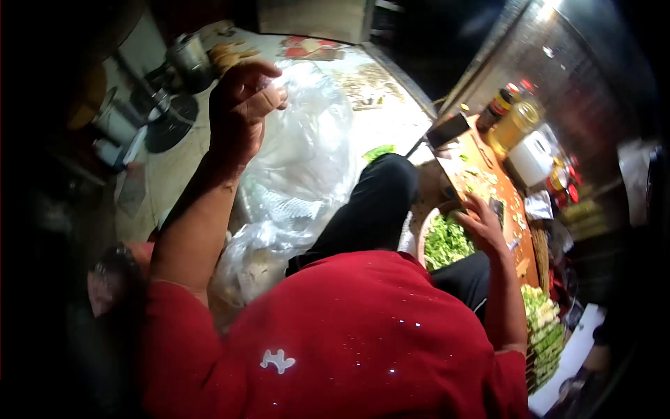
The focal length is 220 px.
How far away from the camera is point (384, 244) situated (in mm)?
475

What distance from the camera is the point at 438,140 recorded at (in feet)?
2.222

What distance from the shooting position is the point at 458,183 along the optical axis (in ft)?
2.201

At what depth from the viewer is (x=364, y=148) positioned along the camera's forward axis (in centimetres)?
92.8

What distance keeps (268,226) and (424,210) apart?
0.660 m

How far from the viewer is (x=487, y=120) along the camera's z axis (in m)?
0.681

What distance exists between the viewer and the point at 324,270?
26.7cm

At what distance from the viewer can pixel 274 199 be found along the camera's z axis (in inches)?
26.48

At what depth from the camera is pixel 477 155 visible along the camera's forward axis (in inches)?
27.22

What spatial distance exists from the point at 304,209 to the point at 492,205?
680 millimetres

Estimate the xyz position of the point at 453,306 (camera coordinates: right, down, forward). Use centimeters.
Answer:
(14.8, 13.3, 22.1)

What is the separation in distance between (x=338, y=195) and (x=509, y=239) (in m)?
0.699

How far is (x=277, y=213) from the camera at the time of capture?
691 millimetres

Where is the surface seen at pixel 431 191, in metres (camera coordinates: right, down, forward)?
(0.425, -0.042, 0.912)

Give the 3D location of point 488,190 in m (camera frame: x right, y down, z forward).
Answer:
(0.562, -0.040, 0.659)
